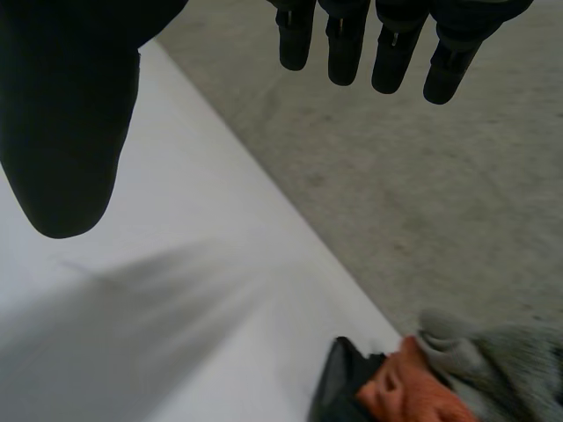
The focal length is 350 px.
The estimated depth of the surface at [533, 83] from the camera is 56.2 centimeters.
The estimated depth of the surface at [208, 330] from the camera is 27.5 centimeters.
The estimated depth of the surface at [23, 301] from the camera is 18.3 centimeters.
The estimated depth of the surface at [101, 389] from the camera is 18.2 centimeters.
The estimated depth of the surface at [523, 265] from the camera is 58.9 centimeters.
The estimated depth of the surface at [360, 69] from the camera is 64.6 centimeters.
